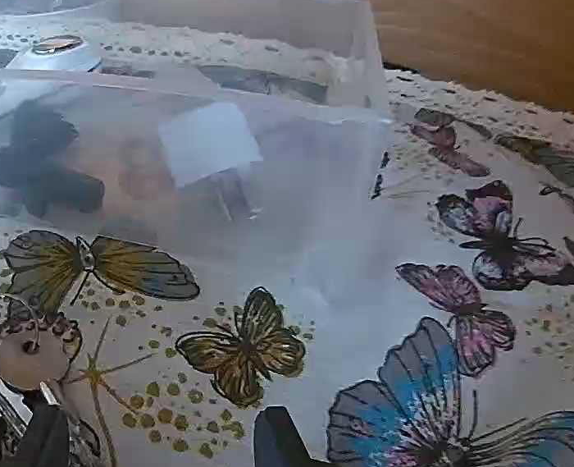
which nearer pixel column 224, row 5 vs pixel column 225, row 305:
pixel column 225, row 305
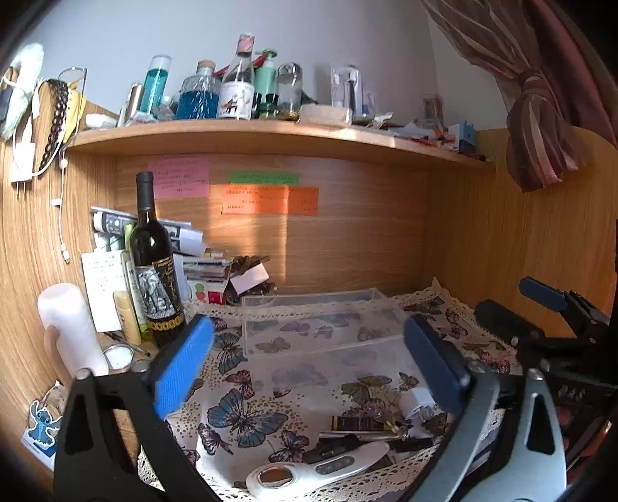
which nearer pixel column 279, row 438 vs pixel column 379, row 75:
pixel column 279, row 438
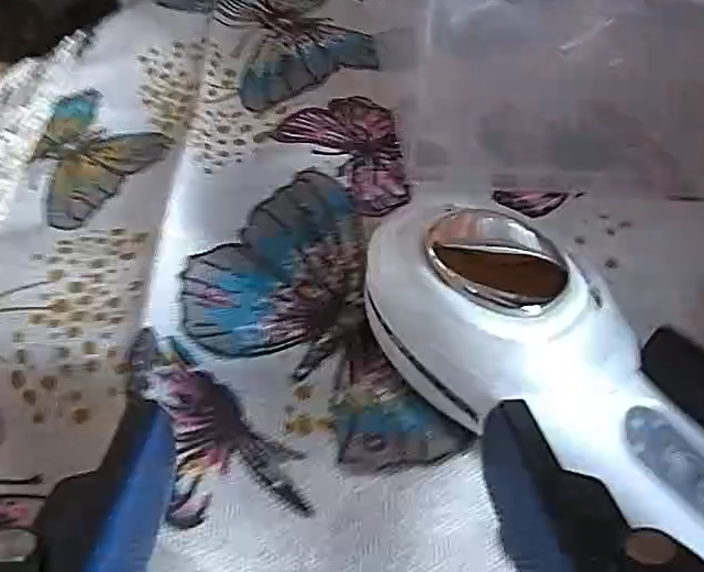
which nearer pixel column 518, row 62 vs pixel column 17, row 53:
pixel column 518, row 62
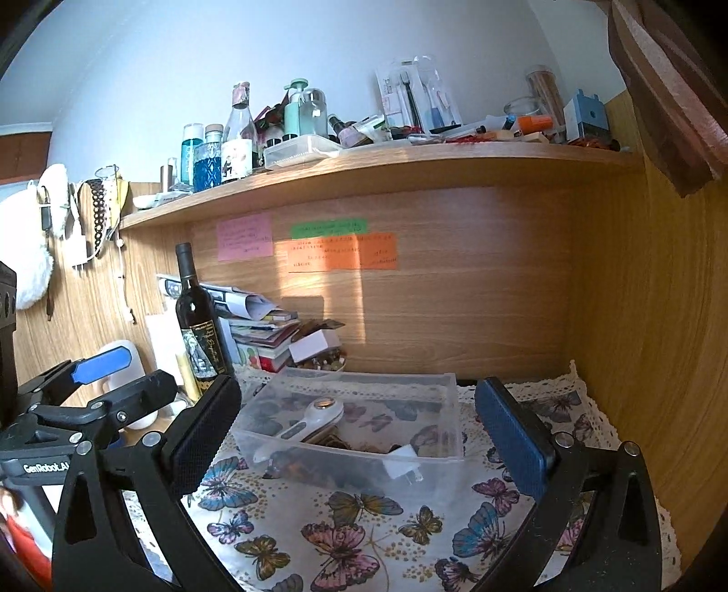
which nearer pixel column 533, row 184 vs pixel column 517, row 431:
pixel column 517, row 431
